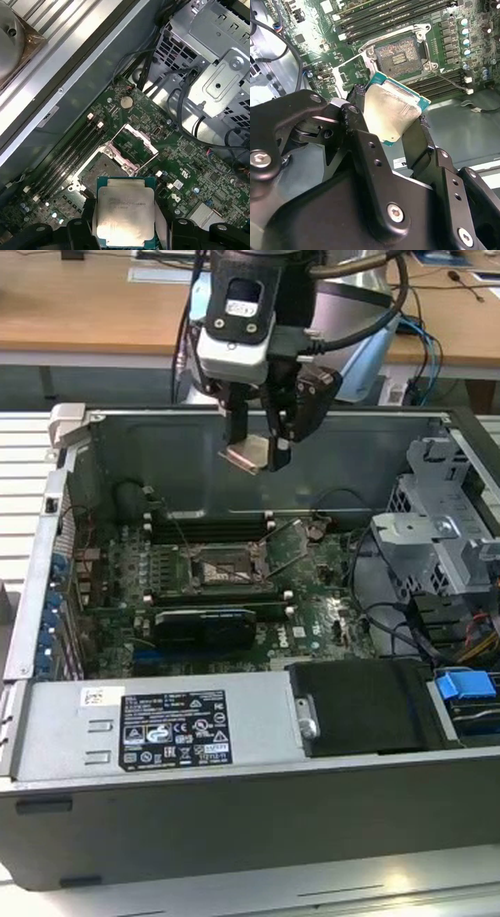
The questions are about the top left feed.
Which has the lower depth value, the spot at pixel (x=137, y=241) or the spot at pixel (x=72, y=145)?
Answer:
the spot at pixel (x=137, y=241)
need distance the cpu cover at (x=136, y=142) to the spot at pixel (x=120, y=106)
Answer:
approximately 2.5 inches
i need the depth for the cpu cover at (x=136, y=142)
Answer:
approximately 13.0 inches
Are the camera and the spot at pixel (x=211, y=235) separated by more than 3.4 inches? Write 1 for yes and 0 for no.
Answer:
1
